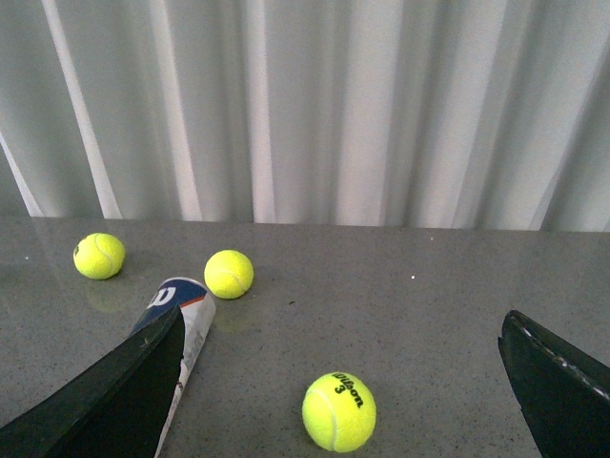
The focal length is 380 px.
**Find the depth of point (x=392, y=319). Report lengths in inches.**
20.1 inches.

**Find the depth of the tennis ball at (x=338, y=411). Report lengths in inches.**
12.5 inches.

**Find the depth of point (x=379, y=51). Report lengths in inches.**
22.7 inches.

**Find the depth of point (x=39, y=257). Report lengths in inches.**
24.3 inches.

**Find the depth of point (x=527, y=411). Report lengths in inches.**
3.5 inches.

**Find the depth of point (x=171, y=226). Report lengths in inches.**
28.1 inches.

